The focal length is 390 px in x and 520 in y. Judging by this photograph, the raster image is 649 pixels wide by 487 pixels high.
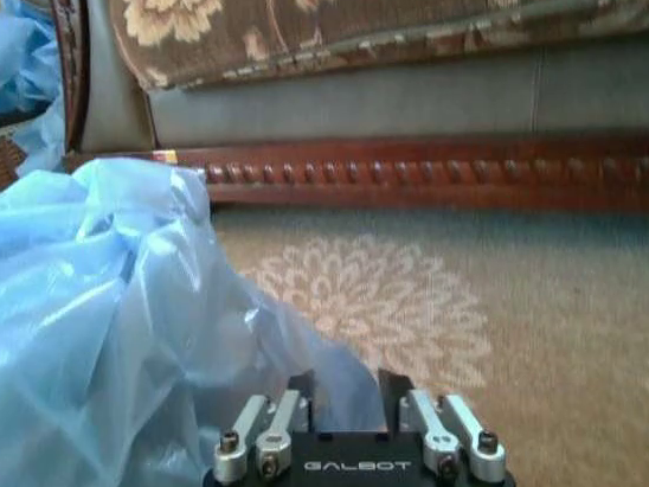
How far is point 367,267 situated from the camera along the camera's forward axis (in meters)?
0.666

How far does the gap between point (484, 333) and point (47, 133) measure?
1110 mm

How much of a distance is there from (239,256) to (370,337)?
33.5 cm

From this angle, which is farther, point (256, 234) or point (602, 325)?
point (256, 234)

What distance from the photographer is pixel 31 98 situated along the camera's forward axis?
46.03 inches

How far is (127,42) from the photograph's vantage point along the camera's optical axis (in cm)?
62.0

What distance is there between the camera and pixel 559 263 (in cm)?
59.1

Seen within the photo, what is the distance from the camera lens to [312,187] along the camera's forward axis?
0.671 metres

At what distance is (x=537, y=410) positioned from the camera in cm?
40.8

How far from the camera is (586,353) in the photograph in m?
0.453

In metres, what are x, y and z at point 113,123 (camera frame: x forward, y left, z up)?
(0.781, 0.427, 0.181)

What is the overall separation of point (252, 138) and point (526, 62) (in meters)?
0.438

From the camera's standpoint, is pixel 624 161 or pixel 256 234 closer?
pixel 624 161

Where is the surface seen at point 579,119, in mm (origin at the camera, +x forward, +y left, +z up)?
(514, -340, 124)

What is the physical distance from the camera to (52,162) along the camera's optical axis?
0.988m

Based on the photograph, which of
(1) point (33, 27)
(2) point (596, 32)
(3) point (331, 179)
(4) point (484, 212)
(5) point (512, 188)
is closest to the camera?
(2) point (596, 32)

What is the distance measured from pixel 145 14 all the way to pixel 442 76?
1.472ft
